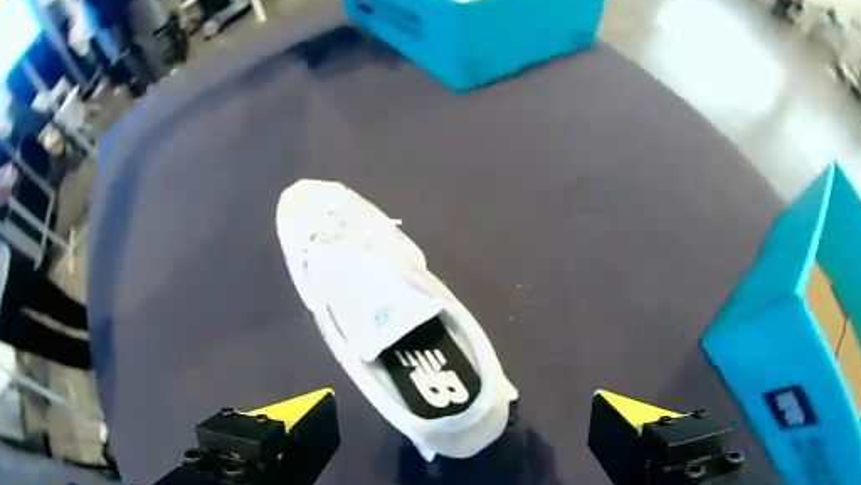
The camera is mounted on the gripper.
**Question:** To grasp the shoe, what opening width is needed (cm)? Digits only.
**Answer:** 8.7

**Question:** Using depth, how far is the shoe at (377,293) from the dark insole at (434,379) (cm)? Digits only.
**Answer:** 7.9

